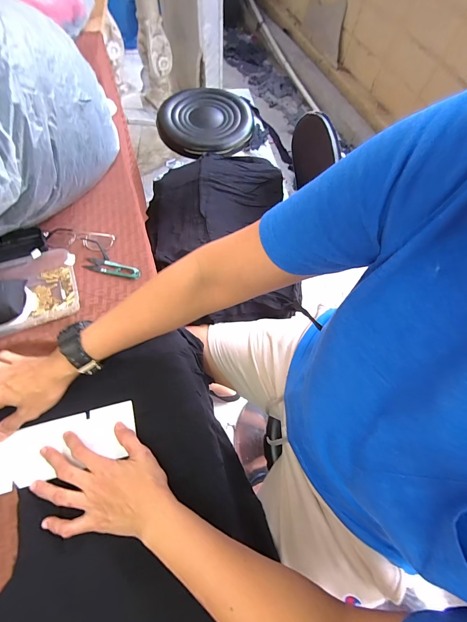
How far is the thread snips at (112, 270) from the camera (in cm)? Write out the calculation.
Edges: (87, 263), (140, 275)
Physical size ≈ 9.8 cm
Apparent size = √((140 - 87)² + (275 - 263)²) = 54 px
Focal length ≈ 290 px
Distance = focal length × physical size / apparent size = 290 × 9.8 / 54 = 52.6 cm
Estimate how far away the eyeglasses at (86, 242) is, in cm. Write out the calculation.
Edges: (43, 231), (111, 247)
Physical size ≈ 12.6 cm
Apparent size = √((111 - 43)² + (247 - 231)²) = 70 px
Distance = focal length × physical size / apparent size = 290 × 12.6 / 70 = 52.2 cm
